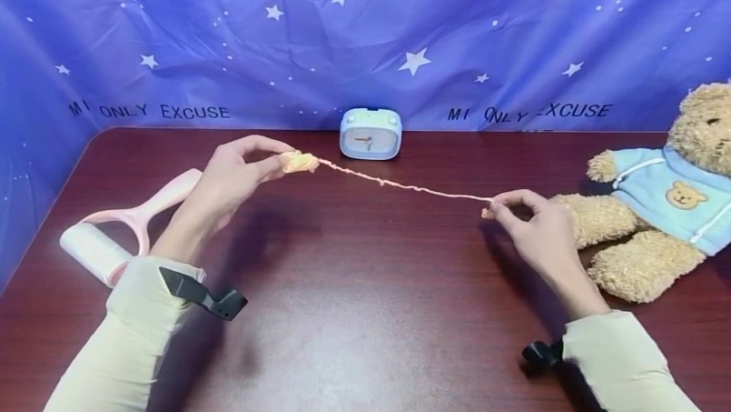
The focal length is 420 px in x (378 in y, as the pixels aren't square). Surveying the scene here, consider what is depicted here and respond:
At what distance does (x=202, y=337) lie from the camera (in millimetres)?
491

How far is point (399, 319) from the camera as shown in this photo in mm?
514

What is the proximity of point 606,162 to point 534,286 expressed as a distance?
0.704ft

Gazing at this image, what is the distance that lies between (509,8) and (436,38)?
0.103m

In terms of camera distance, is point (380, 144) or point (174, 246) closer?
point (174, 246)

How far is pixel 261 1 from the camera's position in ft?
1.516

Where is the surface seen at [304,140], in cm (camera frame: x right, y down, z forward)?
(-10.3, -12.2, 69.5)

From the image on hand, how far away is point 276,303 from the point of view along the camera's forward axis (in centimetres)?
51.6

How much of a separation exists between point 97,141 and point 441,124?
0.581 m

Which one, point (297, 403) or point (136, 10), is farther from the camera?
point (136, 10)

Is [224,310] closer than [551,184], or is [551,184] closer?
[224,310]

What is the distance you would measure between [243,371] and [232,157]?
261 millimetres

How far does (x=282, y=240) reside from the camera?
0.572 m

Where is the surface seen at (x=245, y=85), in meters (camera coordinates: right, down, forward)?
(-0.178, -0.196, 0.601)

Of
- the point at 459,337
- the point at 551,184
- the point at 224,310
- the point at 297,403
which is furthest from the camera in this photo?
the point at 551,184

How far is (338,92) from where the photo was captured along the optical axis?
0.605 m

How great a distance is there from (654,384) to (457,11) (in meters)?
0.462

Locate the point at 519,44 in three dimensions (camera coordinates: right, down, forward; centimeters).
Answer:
(21.2, -24.8, 58.8)

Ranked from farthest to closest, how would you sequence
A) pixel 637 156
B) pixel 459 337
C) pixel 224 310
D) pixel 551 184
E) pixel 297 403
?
pixel 551 184
pixel 637 156
pixel 459 337
pixel 297 403
pixel 224 310

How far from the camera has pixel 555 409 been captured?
18.43 inches

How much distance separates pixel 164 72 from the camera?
1.968ft

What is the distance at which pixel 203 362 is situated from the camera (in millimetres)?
476

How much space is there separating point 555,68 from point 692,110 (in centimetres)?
16.8
